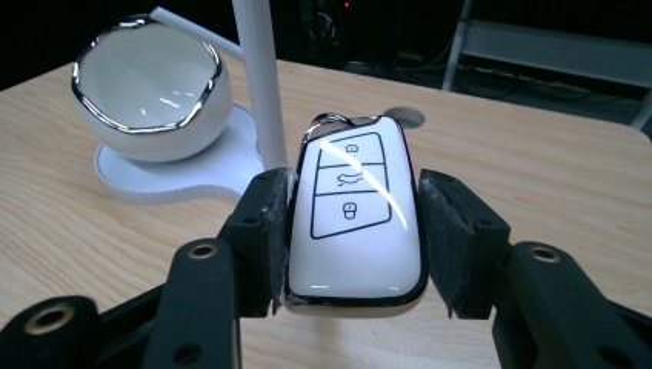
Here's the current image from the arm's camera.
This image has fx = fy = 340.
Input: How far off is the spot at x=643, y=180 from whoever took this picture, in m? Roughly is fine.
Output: Around 0.31 meters.
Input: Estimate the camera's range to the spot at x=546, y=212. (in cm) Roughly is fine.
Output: It's roughly 28 centimeters from the lens.
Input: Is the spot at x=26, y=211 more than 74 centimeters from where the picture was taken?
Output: No
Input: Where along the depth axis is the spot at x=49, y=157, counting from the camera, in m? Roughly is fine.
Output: 0.36 meters, roughly.
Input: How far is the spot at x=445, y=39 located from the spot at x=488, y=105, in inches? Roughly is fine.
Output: Estimated: 64 inches.
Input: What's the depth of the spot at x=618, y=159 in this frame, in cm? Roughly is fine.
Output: Estimated at 33 centimeters.
